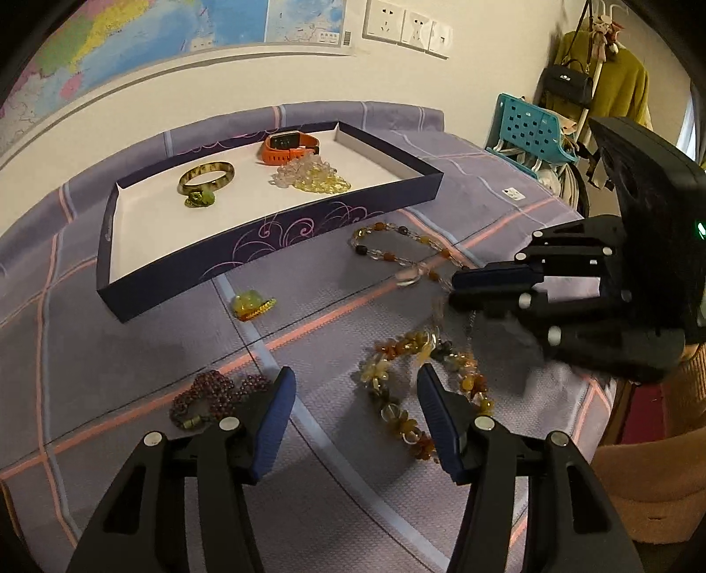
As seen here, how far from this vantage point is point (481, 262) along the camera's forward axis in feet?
0.668

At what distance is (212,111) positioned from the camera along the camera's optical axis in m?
0.273

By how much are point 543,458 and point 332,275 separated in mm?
152

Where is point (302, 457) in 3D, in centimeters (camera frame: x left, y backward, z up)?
(2.3, -10.5, -6.8)

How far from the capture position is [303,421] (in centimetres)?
11.5

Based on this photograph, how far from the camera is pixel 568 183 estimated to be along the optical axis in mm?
779

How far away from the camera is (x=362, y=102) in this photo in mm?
398

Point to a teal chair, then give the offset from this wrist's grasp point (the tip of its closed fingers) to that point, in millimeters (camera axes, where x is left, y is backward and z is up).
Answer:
[524,123], offset (-546, -457, 613)

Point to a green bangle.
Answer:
(207, 176)

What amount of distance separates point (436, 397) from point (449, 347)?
63 mm

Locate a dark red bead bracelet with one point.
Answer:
(212,397)

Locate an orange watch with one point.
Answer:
(289, 147)

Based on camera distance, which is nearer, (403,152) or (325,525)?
(325,525)

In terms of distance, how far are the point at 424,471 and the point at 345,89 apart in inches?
21.00

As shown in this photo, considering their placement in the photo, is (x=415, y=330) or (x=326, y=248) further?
(x=326, y=248)

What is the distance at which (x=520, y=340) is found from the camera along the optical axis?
0.518 feet

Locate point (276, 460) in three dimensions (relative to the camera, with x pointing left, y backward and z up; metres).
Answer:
(0.034, -0.102, -0.069)

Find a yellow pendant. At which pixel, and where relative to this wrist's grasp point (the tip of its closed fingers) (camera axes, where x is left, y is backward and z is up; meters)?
(252, 303), offset (0.056, -0.013, 0.035)

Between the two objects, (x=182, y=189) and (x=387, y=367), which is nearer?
(x=387, y=367)

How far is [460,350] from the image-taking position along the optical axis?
149 millimetres

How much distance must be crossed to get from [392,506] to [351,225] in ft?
0.627

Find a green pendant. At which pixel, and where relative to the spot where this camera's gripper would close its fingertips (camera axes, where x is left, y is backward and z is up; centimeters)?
(200, 201), offset (13.5, -6.8, 12.6)

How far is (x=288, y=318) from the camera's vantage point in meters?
0.149
